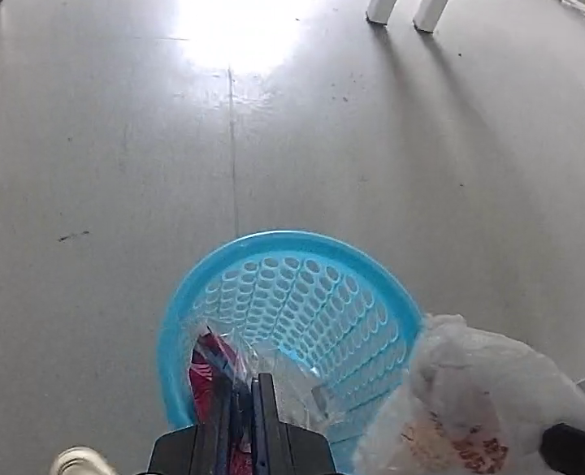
Input: What distance is the blue perforated wastebasket near 290,304 from the camera at (inches)? Roughly is fine. Write numbers in words.
Output: Twenty-four inches.
Input: Please report the distance between the lens and the grey floor near 85,125. Measure in inches. Roughly is fine. Write numbers in words.
Output: Thirty-four inches.
Input: The surface at 114,360 is how far from the camera (inches)? Roughly is fine. Write numbers in words.
Output: Twenty-six inches.
Input: Quick one: depth of the surface at 180,93 (inches)? Roughly is fine. Write numbers in words.
Output: Thirty-eight inches.
Input: Of the surface at 337,244 and the surface at 459,91, is the latter farther from the camera?
Output: Yes.
